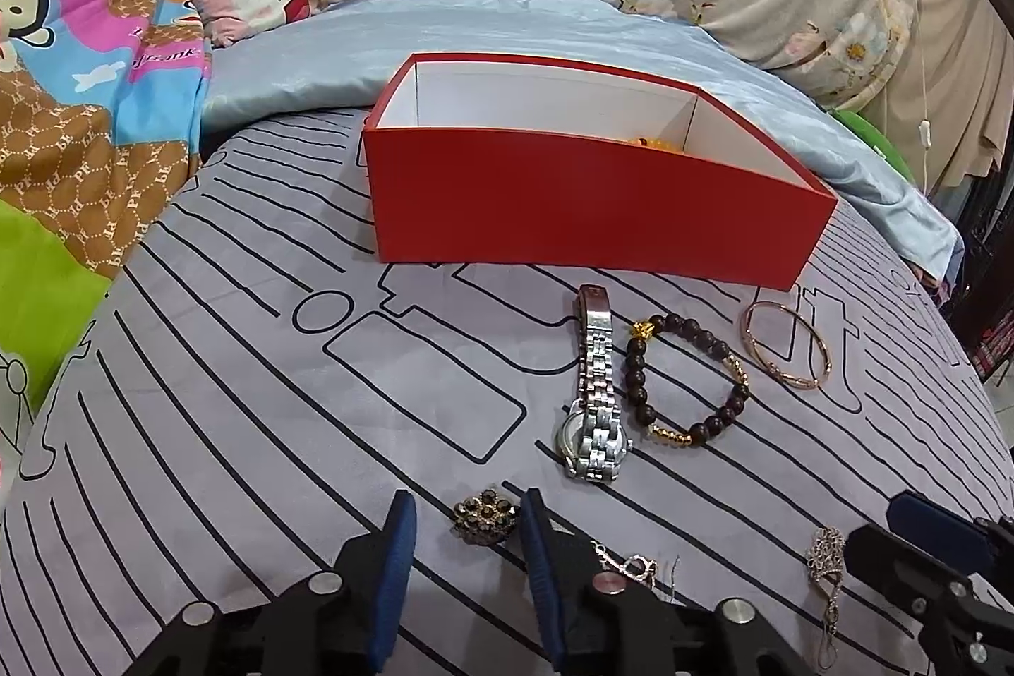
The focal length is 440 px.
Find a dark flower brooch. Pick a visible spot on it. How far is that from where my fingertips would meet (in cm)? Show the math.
Where the fingertips would meet: at (464, 500), depth ≈ 13.1 cm
Dark flower brooch: at (485, 524), depth ≈ 12.3 cm
Forward = object depth - fingertip depth = 12.3 - 13.1 = -0.8 cm
Right of the fingertips ≈ 0.6 cm
Down from the fingertips ≈ 0.5 cm
Distance = sqrt(forward^2 + right^2 + down^2) = sqrt((-0.8)^2 + 0.6^2 + 0.5^2) = 1.1 cm
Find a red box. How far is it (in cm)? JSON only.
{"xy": [577, 211], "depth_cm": 16.7}
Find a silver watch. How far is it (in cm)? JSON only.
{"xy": [596, 394], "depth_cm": 14.8}
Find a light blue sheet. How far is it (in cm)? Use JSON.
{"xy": [394, 49], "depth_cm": 35.5}
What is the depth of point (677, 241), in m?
0.176
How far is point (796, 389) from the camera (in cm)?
15.7
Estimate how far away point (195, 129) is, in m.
0.289
